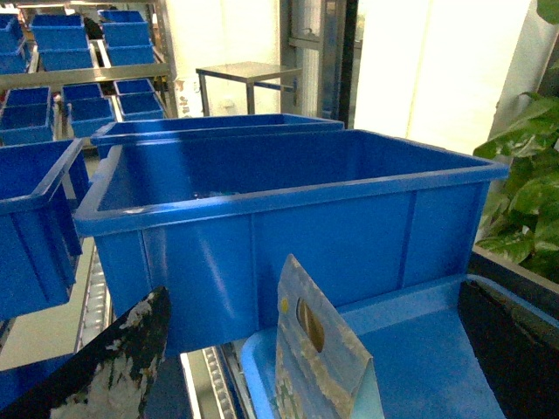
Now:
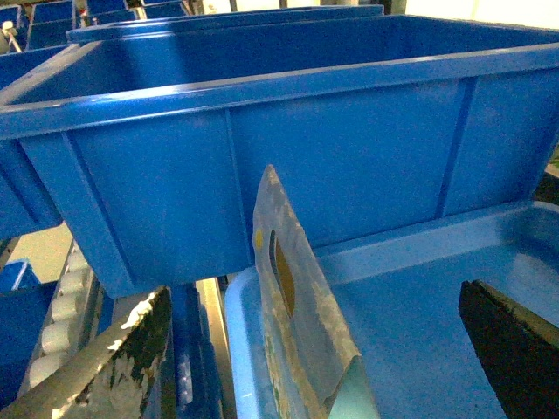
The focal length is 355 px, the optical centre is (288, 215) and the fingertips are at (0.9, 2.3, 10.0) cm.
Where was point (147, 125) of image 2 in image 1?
[194, 225]
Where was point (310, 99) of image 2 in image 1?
[309, 206]
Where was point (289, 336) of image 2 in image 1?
[319, 365]
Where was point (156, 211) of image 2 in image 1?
[192, 289]
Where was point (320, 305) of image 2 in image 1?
[345, 337]
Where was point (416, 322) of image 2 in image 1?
[393, 370]
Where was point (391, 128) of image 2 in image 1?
[363, 224]
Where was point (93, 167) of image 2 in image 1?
[151, 256]
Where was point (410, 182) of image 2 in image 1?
[377, 263]
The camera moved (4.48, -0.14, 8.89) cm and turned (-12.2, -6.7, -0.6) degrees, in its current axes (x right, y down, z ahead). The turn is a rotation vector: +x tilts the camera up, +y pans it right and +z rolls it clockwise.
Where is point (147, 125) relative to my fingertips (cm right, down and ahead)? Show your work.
Match in image 1: (194, 225)
Lens distortion: small
With the camera's turn undone = (194, 225) rotated by (12.2, 6.7, 0.6) degrees = (237, 148)
Disparity in x = 237 - 147 = 90 px
Pixels from centre = 237 - 288 = -51 px
Depth = (focal length * move right - pixels from centre * move ahead) / disparity = (355 * 4.48 - (-51) * 8.89) / 90 = (1590.4 - (-453.39)) / 90 = 2043.79 / 90 = 22.7 cm
Right of the camera = (x - centre x) * depth / focal length = (147 - 288) * 22.7 / 355 = -9.0 cm
Down from the camera = (y - centre y) * depth / focal length = (125 - 215) * 22.7 / 355 = -5.8 cm
Offset = (right, down, depth) - fingertips = (-9.0, -5.8, 22.7) - (0.9, 2.3, 10.0) = (-9.9, -8.1, 12.7) cm
If I closed now, would that point be between the fingertips? no
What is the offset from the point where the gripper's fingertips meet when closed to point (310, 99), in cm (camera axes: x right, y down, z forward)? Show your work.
Match in image 1: (309, 206)
Lens distortion: small
With the camera's turn undone = (309, 206) rotated by (12.2, 6.7, 0.6) degrees = (353, 128)
Disparity in x = 353 - 310 = 43 px
Pixels from centre = 353 - 288 = 65 px
Depth = (focal length * move right - pixels from centre * move ahead) / disparity = (355 * 4.48 - 65 * 8.89) / 43 = (1590.4 - 577.85) / 43 = 1012.55 / 43 = 23.5 cm
Right of the camera = (x - centre x) * depth / focal length = (310 - 288) * 23.5 / 355 = 1.5 cm
Down from the camera = (y - centre y) * depth / focal length = (99 - 215) * 23.5 / 355 = -7.7 cm
Offset = (right, down, depth) - fingertips = (1.5, -7.7, 23.5) - (0.9, 2.3, 10.0) = (0.6, -10.0, 13.5) cm
If I closed now, would that point be between the fingertips? no
